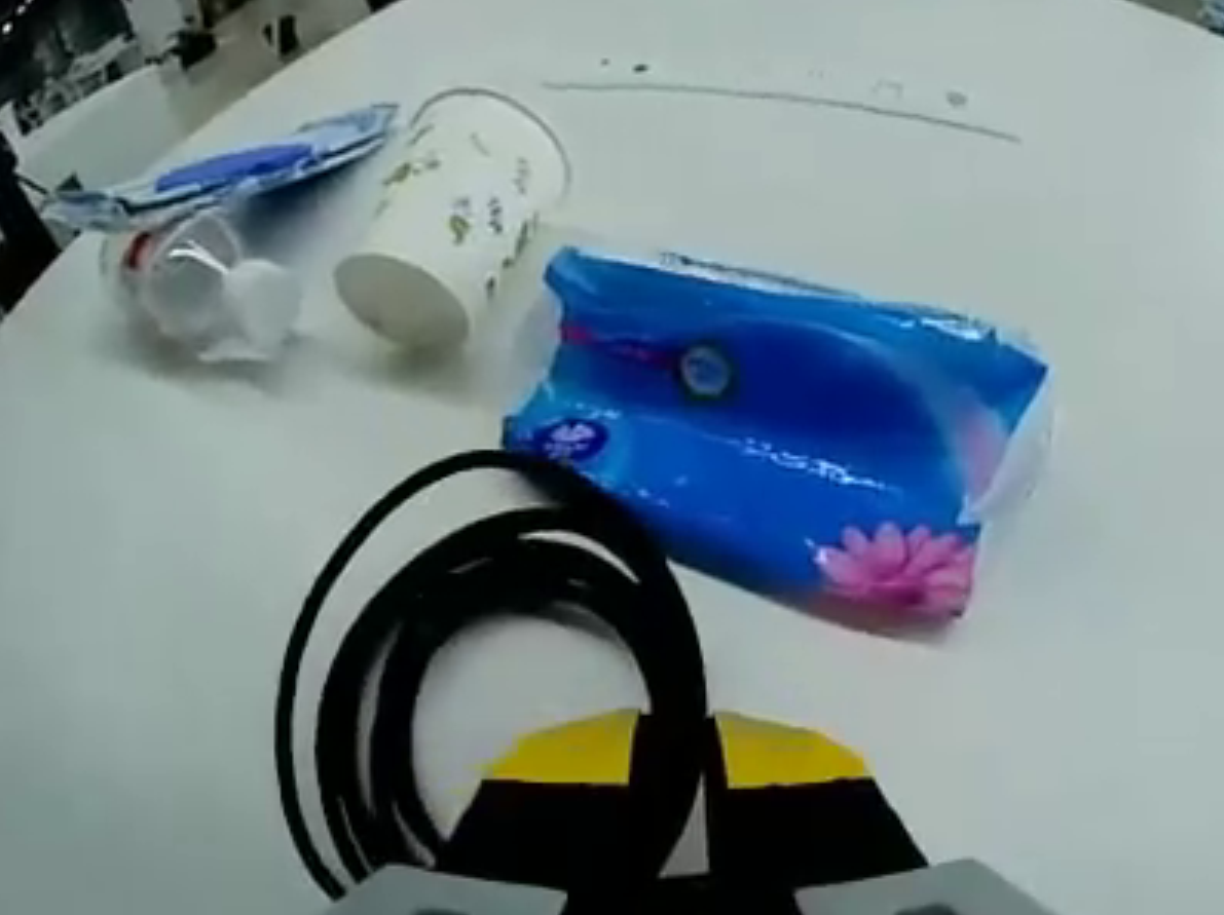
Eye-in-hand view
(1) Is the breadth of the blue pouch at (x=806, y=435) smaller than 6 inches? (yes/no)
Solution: Yes.
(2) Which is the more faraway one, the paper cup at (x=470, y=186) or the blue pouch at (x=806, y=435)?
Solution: The paper cup.
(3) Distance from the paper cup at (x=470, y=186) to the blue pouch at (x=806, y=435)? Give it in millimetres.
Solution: 136 millimetres.
